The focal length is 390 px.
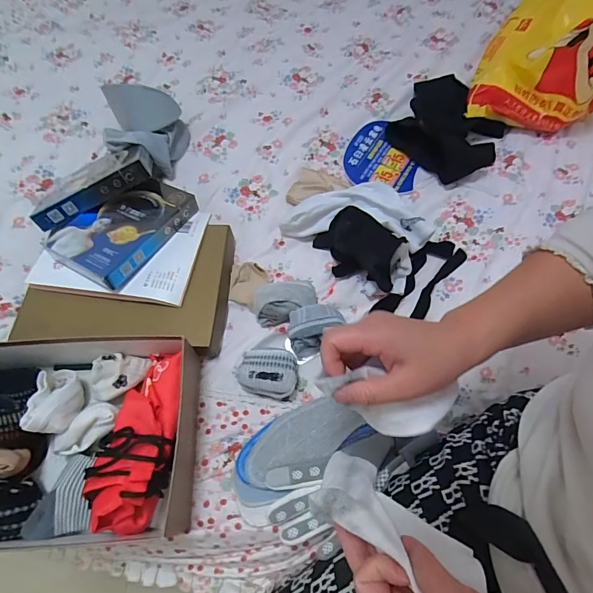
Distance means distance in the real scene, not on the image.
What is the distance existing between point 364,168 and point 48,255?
534 mm

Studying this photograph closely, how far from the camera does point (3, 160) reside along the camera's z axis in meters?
0.735

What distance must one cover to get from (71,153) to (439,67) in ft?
2.457

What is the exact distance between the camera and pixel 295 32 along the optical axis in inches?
35.37

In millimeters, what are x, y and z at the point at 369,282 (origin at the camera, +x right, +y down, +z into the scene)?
(108, -21, 587)

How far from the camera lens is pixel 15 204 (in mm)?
676

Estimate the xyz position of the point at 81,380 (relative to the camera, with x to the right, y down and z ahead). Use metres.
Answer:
(-0.302, 0.118, 0.552)

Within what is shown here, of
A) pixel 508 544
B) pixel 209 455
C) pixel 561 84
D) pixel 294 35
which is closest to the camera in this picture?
pixel 508 544

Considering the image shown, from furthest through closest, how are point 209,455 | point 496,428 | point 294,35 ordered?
point 294,35, point 209,455, point 496,428

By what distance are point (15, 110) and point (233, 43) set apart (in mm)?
476

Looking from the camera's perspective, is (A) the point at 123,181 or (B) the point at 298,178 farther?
(B) the point at 298,178

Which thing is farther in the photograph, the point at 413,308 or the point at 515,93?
the point at 515,93

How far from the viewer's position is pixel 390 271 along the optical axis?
581 millimetres

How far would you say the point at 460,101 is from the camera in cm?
74.0

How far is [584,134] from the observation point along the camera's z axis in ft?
2.403

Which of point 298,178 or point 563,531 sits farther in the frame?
point 298,178

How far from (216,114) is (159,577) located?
769 millimetres

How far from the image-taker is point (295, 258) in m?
0.645

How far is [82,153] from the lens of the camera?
0.736m

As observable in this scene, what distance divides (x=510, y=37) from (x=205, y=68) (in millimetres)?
602

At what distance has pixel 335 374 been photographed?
0.311 m

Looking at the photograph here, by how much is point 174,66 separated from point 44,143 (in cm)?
31.5

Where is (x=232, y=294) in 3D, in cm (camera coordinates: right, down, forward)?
(-9.9, -0.4, 60.2)
